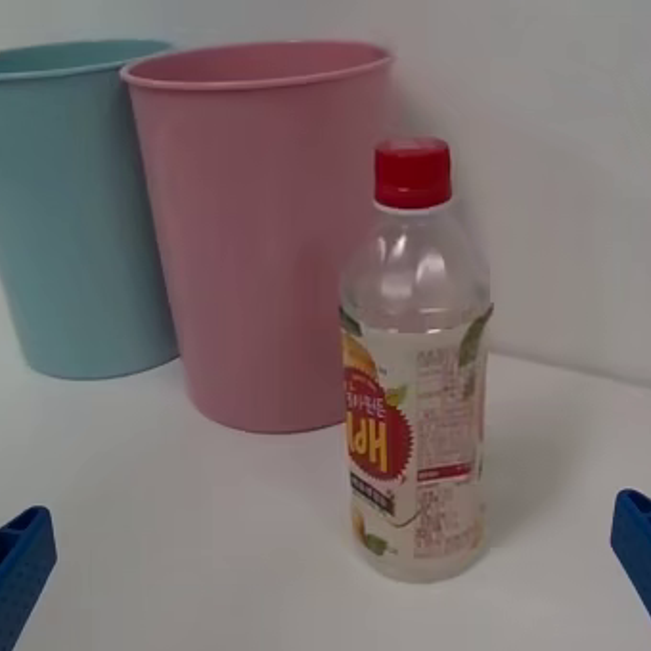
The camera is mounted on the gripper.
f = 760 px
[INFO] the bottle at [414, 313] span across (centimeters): 6
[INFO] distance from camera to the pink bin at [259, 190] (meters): 0.41
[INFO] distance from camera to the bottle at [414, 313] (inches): 12
